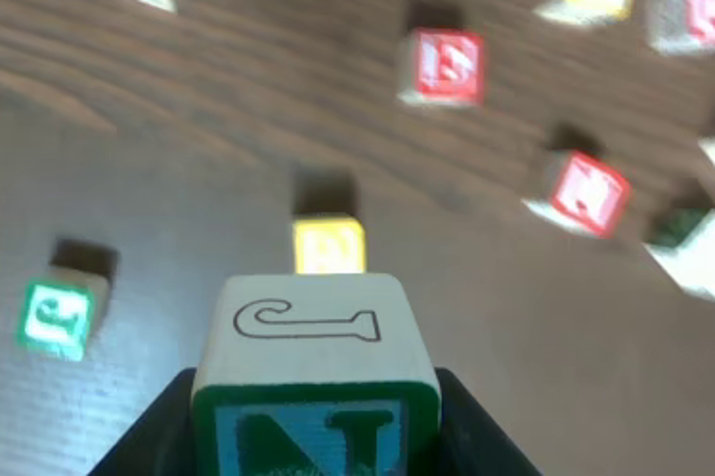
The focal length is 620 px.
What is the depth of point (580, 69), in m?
0.33
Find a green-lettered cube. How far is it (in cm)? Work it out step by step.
Location: (314, 404)
Opposite edges: (192, 401), (438, 401)
Size in pixels = 438 − 192 = 246 px
Physical size ≈ 2.9 cm
Distance = focal length × physical size / size in pixels = 620 × 2.9 / 246 = 7.3 cm
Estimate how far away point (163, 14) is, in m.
0.30
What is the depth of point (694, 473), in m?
0.34
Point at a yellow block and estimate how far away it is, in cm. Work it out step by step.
Location: (327, 236)
Opposite edges: (295, 245), (364, 245)
Size in pixels = 364 − 295 = 69 px
Physical size ≈ 3.2 cm
Distance = focal length × physical size / size in pixels = 620 × 3.2 / 69 = 28.8 cm
